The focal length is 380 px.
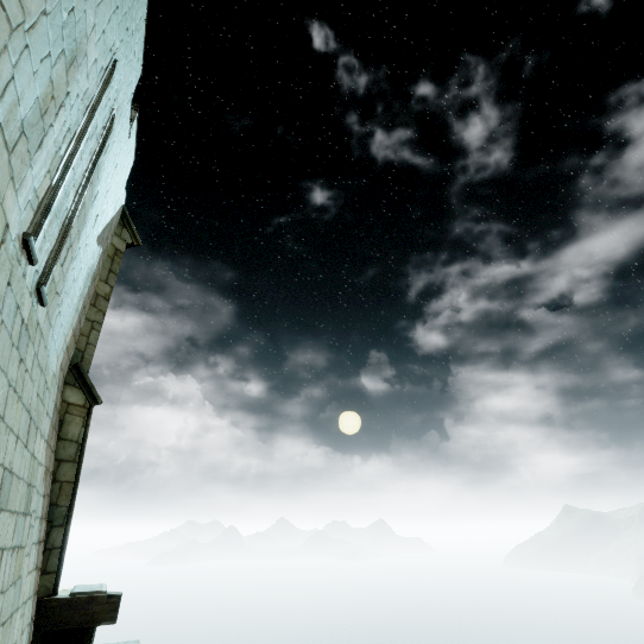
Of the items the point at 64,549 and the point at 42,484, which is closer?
the point at 42,484

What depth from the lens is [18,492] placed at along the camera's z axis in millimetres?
4420

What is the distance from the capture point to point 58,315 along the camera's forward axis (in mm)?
5863

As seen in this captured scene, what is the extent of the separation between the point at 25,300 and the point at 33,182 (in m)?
1.23

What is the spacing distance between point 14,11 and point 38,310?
323cm

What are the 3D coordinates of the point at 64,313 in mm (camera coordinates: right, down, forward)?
(-4335, -166, 6257)

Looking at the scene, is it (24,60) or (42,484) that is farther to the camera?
(42,484)

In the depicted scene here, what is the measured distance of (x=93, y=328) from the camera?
8376mm

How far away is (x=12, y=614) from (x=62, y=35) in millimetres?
6484

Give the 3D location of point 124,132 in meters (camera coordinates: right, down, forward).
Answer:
(-4.08, -3.87, 7.54)

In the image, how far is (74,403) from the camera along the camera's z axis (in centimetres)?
767

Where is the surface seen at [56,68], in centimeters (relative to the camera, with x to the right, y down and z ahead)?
(-256, -242, 351)

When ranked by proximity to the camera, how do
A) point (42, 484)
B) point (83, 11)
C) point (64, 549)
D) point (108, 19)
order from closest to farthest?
point (83, 11), point (108, 19), point (42, 484), point (64, 549)

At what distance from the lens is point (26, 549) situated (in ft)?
17.2

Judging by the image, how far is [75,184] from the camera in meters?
5.06

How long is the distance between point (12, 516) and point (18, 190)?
3.55 metres

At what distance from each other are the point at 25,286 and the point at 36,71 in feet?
6.75

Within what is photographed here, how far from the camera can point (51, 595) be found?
6.76m

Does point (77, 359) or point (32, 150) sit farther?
point (77, 359)

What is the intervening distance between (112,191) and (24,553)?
6.48 meters

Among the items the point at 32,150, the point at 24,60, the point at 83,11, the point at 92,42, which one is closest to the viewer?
the point at 24,60

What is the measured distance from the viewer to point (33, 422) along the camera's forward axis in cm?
499

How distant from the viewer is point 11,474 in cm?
401
